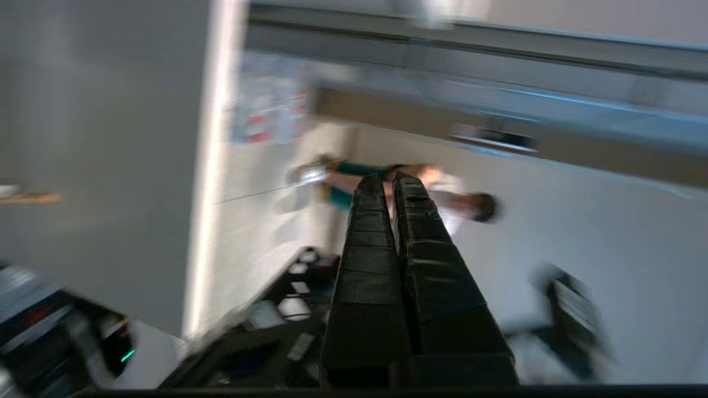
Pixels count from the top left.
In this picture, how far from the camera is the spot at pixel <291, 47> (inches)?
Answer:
23.5 inches
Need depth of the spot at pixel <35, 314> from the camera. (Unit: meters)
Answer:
0.678 meters
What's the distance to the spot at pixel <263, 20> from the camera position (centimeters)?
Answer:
61.9 centimeters
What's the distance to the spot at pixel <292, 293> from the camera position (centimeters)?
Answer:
78.5 centimeters
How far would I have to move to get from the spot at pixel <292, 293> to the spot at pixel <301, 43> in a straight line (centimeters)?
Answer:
50.1 centimeters
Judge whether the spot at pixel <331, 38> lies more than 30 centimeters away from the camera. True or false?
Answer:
true
